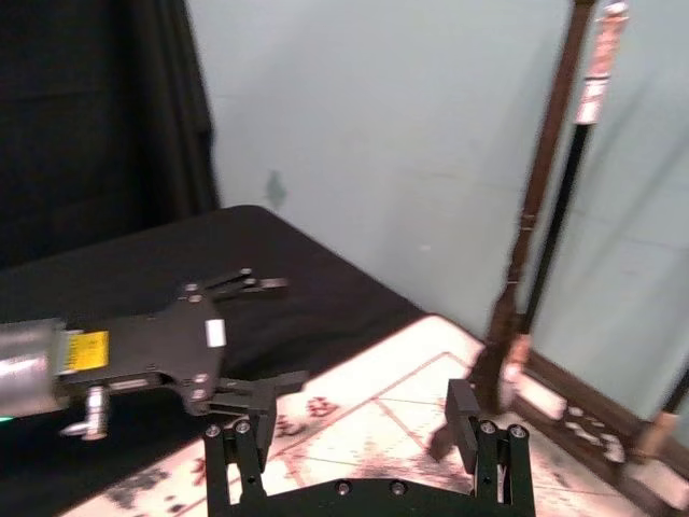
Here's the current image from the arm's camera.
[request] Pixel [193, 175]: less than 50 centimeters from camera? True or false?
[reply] False.
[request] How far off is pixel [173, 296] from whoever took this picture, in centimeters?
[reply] 55.1
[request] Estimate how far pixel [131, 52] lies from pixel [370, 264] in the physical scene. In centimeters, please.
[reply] 59.2
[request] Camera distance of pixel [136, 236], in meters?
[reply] 0.698
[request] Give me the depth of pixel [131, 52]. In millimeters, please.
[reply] 764
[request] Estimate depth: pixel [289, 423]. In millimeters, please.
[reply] 376
